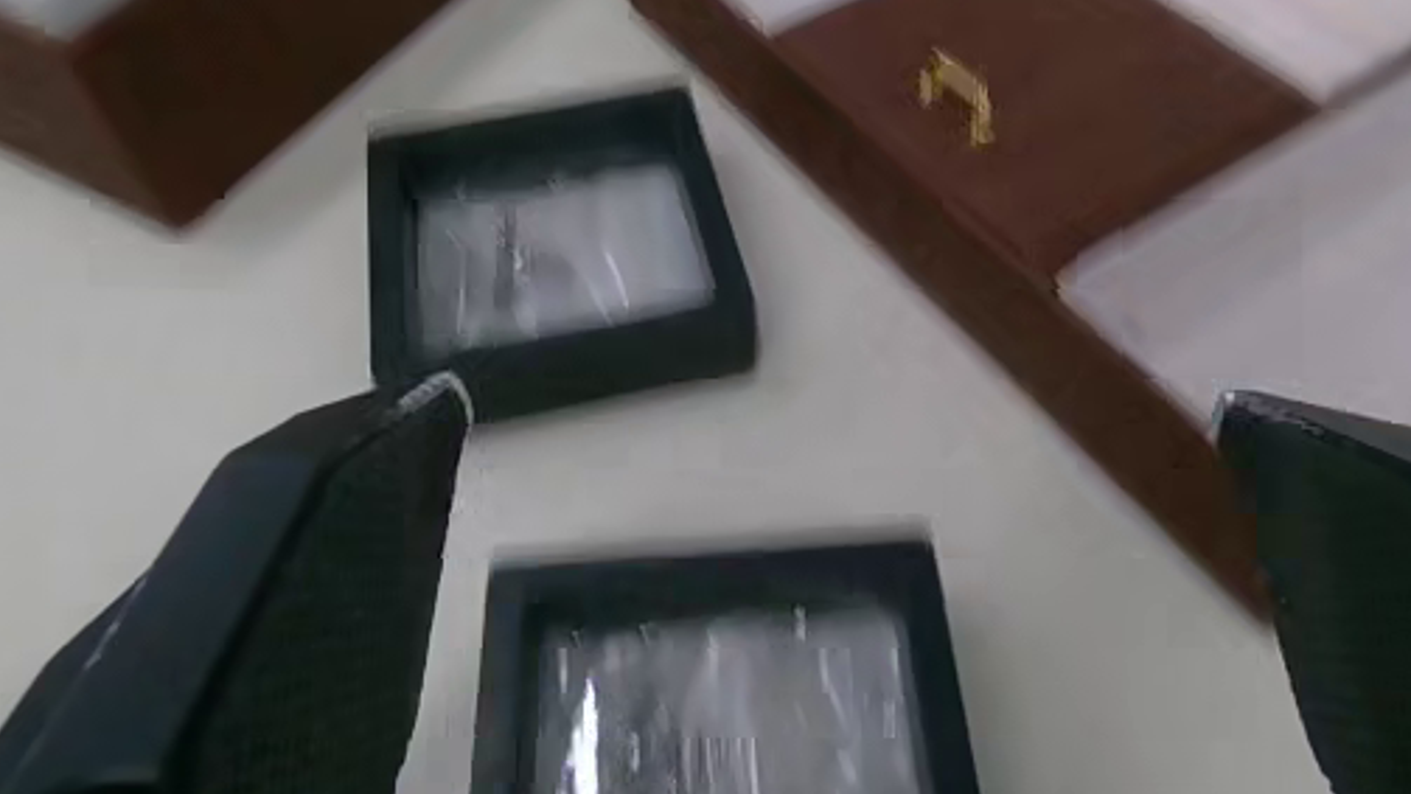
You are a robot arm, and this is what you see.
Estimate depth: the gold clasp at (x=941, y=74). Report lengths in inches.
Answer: around 8.7 in
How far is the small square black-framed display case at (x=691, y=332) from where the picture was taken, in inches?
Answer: around 7.6 in
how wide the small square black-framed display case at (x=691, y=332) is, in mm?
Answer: around 65 mm
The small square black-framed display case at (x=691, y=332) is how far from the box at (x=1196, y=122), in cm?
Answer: around 10.9 cm
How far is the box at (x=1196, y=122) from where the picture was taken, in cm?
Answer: around 21.5 cm
